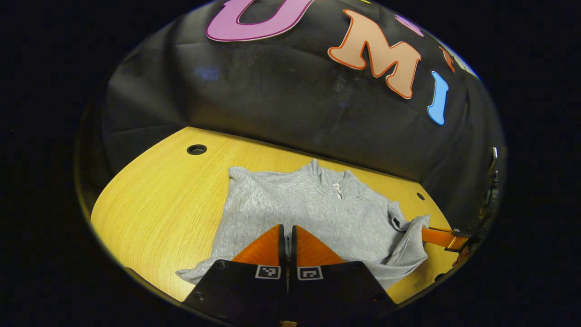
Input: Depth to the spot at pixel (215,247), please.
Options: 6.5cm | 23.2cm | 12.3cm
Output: 12.3cm
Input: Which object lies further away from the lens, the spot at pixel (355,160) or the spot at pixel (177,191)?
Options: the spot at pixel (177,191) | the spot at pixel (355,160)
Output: the spot at pixel (355,160)
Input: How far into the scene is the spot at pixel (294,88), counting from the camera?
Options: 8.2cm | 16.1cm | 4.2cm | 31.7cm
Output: 31.7cm
